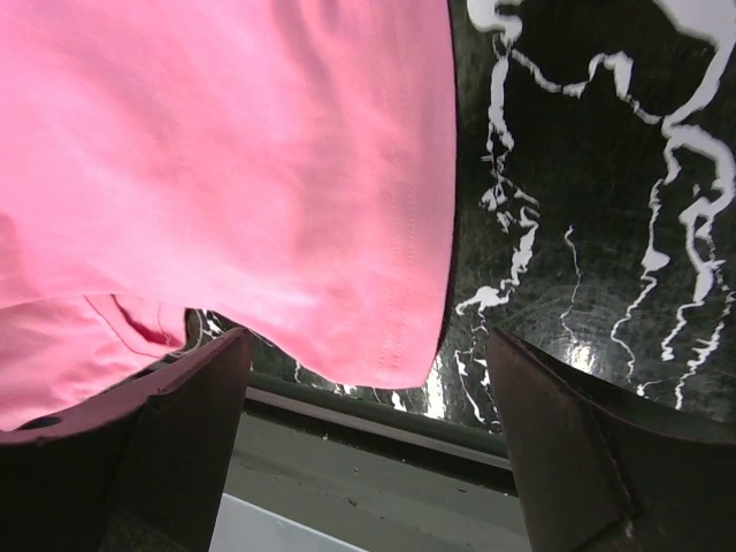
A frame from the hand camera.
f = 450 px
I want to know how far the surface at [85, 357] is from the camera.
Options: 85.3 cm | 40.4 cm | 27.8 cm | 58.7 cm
27.8 cm
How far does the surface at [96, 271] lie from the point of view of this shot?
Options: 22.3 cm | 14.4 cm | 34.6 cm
22.3 cm
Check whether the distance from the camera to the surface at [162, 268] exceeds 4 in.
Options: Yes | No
Yes
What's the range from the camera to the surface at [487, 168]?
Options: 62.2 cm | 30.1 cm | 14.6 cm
14.6 cm
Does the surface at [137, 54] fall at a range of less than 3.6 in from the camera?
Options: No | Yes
No
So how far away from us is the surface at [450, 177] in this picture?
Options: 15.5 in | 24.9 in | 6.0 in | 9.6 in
6.0 in
